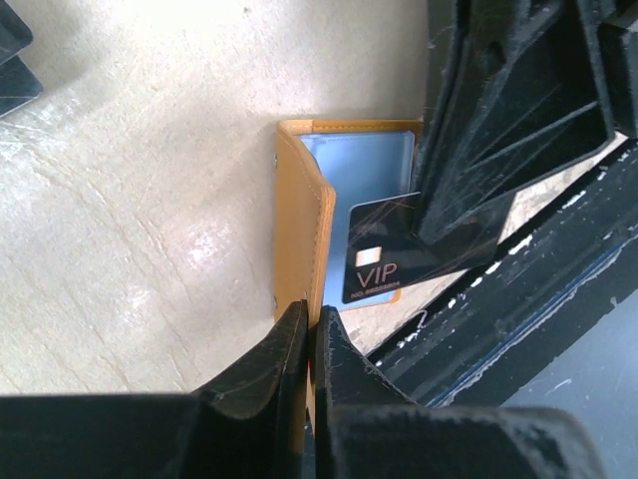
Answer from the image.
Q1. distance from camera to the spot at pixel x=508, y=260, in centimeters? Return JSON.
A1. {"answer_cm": 26.4}

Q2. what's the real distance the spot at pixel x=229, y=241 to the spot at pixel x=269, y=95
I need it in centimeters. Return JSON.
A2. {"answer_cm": 6.9}

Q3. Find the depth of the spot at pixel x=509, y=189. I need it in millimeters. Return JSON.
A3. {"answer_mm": 165}

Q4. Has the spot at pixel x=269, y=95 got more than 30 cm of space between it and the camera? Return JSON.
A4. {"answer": false}

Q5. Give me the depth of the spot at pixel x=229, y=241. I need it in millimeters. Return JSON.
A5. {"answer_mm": 205}

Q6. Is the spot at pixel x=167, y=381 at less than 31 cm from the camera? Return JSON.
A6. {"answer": true}

